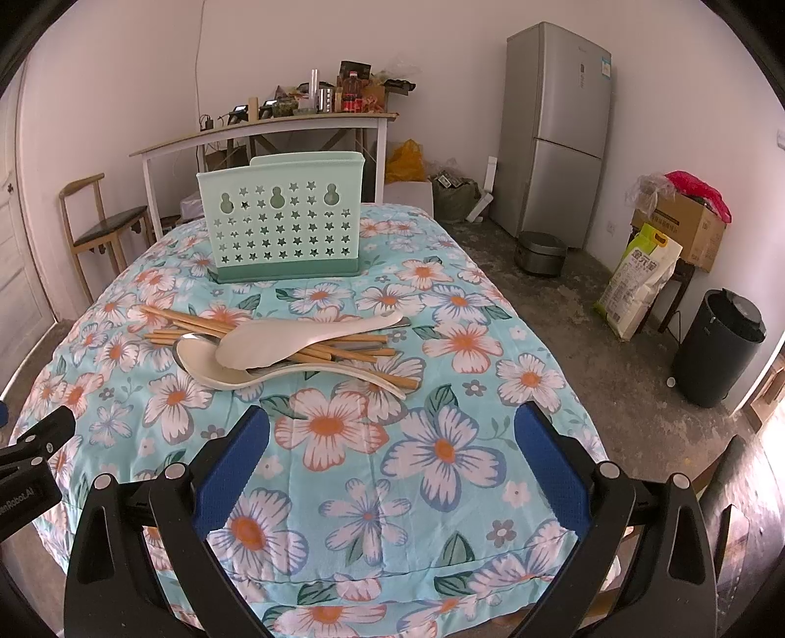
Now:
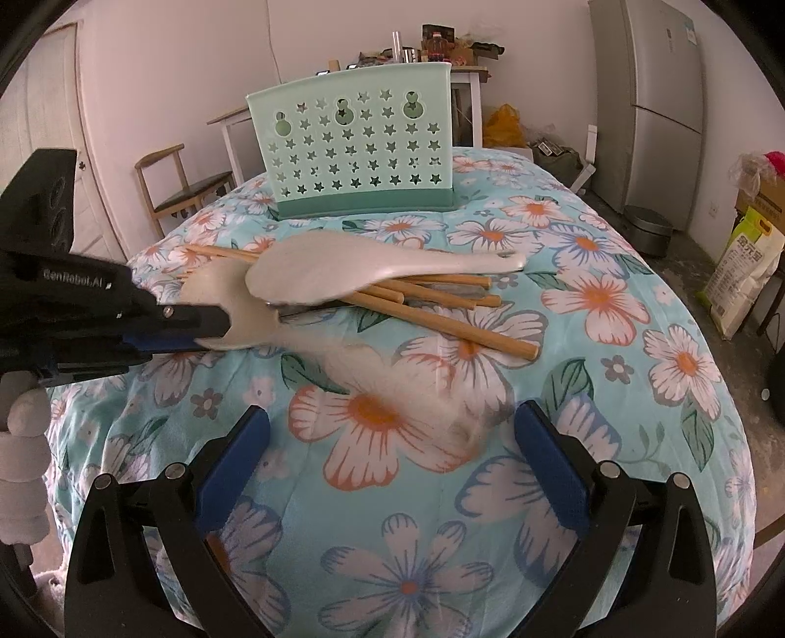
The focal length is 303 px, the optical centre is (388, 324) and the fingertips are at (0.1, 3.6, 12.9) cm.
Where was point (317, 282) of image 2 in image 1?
[269, 352]
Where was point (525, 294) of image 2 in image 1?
[411, 345]
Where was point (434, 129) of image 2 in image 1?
[347, 213]
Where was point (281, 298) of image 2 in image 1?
[247, 366]
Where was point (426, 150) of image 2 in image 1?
[339, 230]
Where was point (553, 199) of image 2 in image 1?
[438, 259]
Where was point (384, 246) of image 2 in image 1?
[311, 320]
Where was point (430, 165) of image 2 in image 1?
[341, 241]
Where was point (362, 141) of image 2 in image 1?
[290, 222]
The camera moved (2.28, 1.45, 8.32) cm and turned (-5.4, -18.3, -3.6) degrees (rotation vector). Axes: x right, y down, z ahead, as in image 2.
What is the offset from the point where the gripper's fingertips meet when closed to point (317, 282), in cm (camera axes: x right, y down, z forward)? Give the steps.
Match in image 1: (269, 352)
Lens distortion: too large to triangulate
Estimated depth ≈ 14.9 cm
Right of the camera = (x − centre x) × depth / focal length = (317 − 388) × 14.9 / 303 = -3.5 cm
Down from the camera = (y − centre y) × depth / focal length = (282 − 324) × 14.9 / 303 = -2.1 cm
Offset = (right, down, depth) − fingertips = (-3.5, -2.1, 14.9) − (0.1, 3.6, 12.9) = (-3.6, -5.7, 2.0) cm
If I closed now, would that point be between the fingertips? no
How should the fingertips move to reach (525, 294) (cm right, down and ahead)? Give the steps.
Match in image 1: (411, 345)
Lens distortion: too large to triangulate
Estimated depth ≈ 15.7 cm
Right of the camera ≈ 7.7 cm
Down from the camera ≈ -1.7 cm
Offset = (right, down, depth) − fingertips = (7.7, -1.7, 15.7) − (0.1, 3.6, 12.9) = (7.6, -5.3, 2.8) cm
If I closed now, would that point be between the fingertips? no
